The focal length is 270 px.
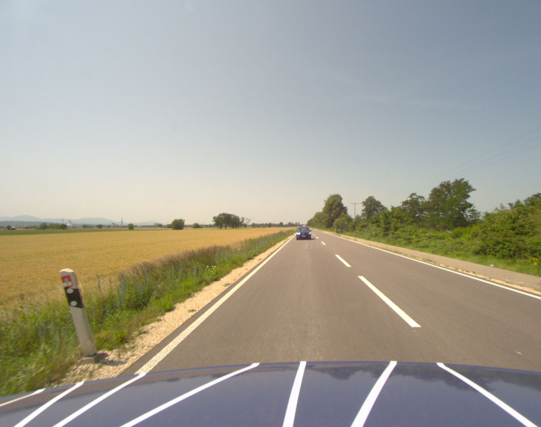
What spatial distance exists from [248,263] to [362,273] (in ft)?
20.5

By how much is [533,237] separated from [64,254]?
1230 inches

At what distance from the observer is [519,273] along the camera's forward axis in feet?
30.3

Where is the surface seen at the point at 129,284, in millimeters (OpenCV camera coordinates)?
(-3304, 1709, 6779)

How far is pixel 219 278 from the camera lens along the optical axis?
30.0 ft

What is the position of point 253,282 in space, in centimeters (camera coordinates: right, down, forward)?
(-47, 210, 806)

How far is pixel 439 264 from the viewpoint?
11.7m

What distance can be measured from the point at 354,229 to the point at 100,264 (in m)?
46.9

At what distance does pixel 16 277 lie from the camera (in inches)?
505

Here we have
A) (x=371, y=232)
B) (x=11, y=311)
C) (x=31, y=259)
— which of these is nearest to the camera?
(x=11, y=311)

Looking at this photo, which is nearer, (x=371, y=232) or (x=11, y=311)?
(x=11, y=311)

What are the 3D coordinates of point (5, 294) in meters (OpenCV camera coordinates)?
(-8.45, 2.66, 9.65)

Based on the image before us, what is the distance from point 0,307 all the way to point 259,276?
716cm

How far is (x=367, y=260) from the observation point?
12.1m

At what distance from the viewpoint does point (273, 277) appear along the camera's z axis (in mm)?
8755

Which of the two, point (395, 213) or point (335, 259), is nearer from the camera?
point (335, 259)

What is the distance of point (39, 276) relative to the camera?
42.8ft

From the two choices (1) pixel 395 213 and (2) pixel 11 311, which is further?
(1) pixel 395 213

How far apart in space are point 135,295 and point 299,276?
4.67 meters

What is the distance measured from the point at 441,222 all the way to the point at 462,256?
50.4 m

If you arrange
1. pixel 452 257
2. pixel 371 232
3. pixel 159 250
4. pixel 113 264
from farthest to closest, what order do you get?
pixel 371 232 → pixel 159 250 → pixel 113 264 → pixel 452 257

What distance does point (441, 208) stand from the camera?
55.1 meters

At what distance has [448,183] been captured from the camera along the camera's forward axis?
5922 cm
